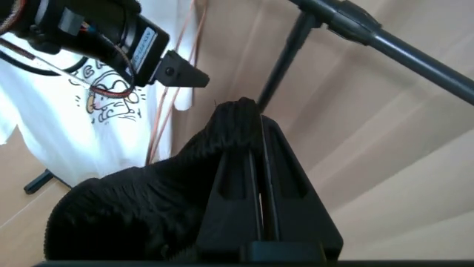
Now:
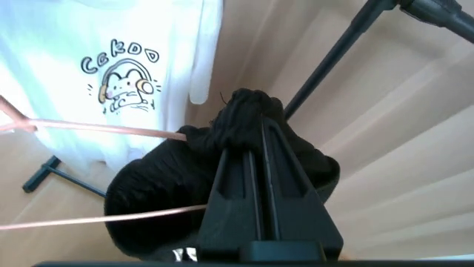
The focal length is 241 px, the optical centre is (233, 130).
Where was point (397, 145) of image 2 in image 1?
[384, 177]
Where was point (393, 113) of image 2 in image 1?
[375, 140]
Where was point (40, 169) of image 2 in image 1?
[43, 173]
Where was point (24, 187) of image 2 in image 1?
[25, 188]
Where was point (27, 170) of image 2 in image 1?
[32, 172]
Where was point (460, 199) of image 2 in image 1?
[463, 246]
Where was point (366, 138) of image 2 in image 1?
[352, 167]
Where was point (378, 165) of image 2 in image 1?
[368, 198]
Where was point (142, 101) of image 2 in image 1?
[129, 111]
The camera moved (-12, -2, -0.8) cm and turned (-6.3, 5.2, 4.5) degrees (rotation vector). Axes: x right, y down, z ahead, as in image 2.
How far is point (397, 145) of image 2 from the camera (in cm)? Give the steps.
In image 1: (384, 177)
Lens distortion: small
Corrected for the turn = (384, 177) rotated by (6.3, -5.2, -4.5) degrees = (355, 138)
Disparity in x = 355 − 397 = -42 px
Pixels from centre = 355 − 233 = 122 px
Depth = (focal length × move right − pixels from centre × move ahead) / disparity = (241 × (-12) − 122 × (-0.8)) / (-42) = (-2892 − (-97.6)) / (-42) = -2794.4 / (-42) = 66.5 cm
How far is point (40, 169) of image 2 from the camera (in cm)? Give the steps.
In image 1: (43, 173)
Lens distortion: small
Corrected for the turn = (43, 173) rotated by (6.3, -5.2, -4.5) degrees = (12, 165)
Disparity in x = 12 − 40 = -28 px
Pixels from centre = 12 − 233 = -221 px
Depth = (focal length × move right − pixels from centre × move ahead) / disparity = (241 × (-12) − (-221) × (-0.8)) / (-28) = (-2892 − 176.8) / (-28) = -3068.8 / (-28) = 109.6 cm
